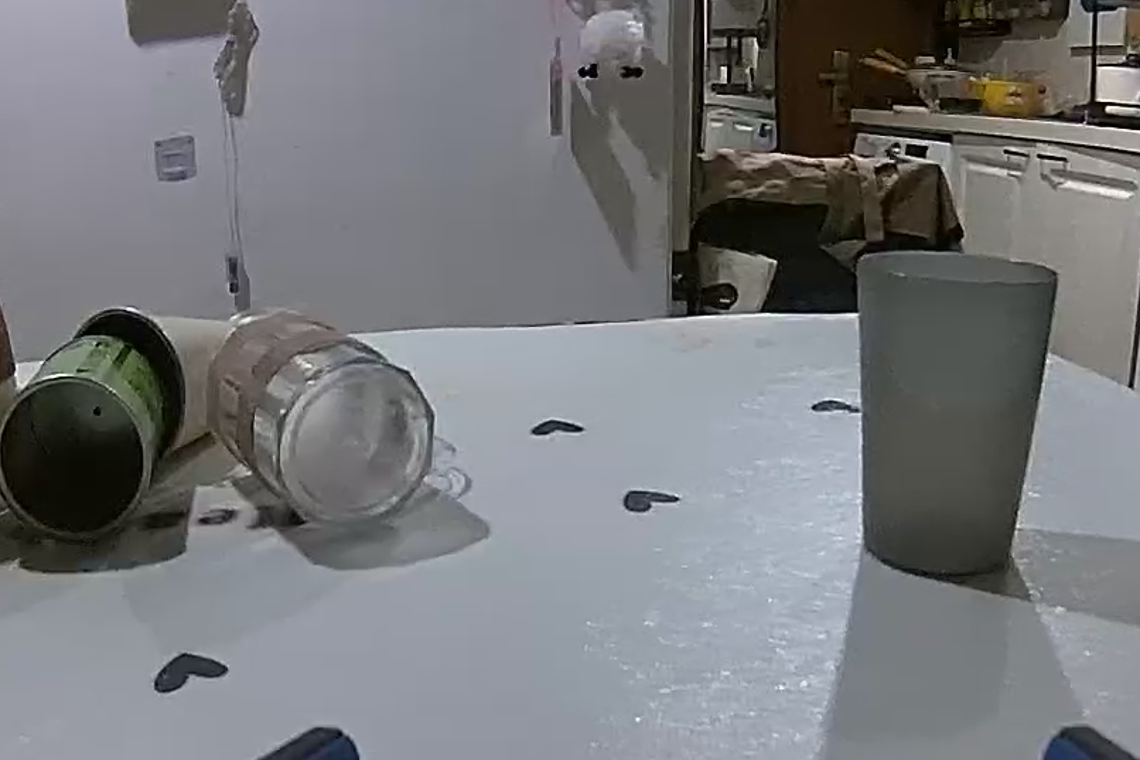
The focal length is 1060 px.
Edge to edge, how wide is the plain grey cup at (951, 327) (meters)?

I'd put it at 0.065 m.

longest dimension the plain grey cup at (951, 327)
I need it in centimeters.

About 12.5 cm, I think.

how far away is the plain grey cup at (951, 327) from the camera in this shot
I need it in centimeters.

About 36.4 cm.

